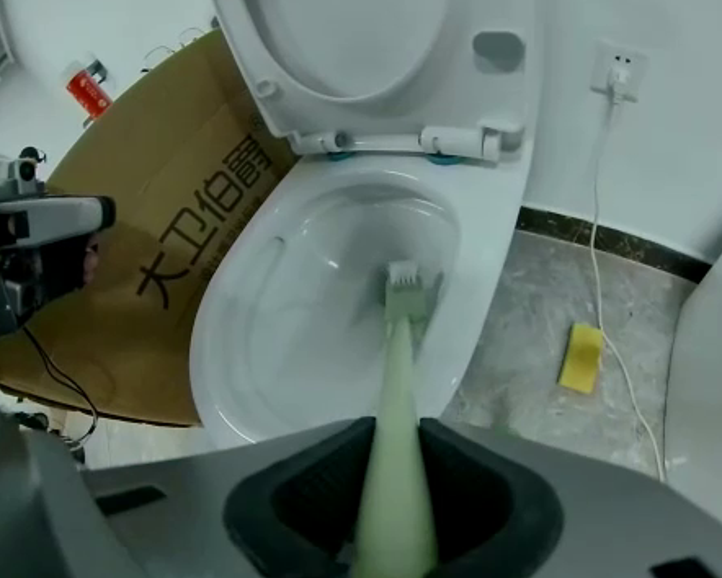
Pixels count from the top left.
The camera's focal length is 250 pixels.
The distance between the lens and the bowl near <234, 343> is 32.4 cm.
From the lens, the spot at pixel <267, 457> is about 6.8 cm away.
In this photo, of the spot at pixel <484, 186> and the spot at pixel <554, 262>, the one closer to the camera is the spot at pixel <484, 186>.
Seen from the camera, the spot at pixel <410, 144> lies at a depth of 27.2 cm.
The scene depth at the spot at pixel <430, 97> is 20.5 cm.
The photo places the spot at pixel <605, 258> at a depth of 46.0 cm.
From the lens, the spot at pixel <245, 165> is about 42.9 cm away.
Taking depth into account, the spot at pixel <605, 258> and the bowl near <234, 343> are 83.9 cm apart.
